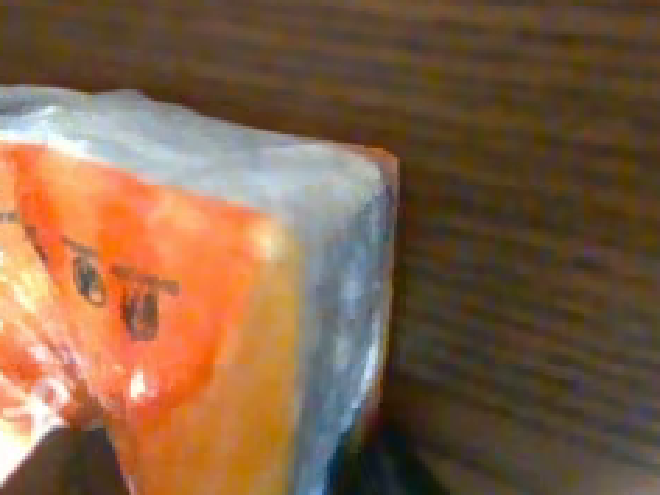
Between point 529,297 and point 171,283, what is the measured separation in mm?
32

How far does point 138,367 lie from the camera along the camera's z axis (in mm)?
80

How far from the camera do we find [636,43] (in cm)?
7.0

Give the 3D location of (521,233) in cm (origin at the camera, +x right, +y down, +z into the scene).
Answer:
(1.6, -0.1, 8.2)

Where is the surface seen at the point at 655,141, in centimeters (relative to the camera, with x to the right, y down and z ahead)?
(2.5, -0.8, 7.3)

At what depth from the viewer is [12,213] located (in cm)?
8.1

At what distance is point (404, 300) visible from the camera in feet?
0.30

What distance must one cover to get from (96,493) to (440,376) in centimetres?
3.5

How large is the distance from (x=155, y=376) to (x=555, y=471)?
0.129ft

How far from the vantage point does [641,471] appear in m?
0.09

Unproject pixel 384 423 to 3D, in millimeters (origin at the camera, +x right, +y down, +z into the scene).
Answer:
(5, 18, 98)

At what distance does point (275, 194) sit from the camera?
0.245 feet

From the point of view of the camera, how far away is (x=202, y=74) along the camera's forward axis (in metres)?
0.09

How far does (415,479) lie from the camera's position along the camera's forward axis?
3.33 inches

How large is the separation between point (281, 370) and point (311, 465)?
0.042 feet

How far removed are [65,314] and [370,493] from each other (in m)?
0.03

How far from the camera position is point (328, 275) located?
77 millimetres

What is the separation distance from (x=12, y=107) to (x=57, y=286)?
0.02 meters
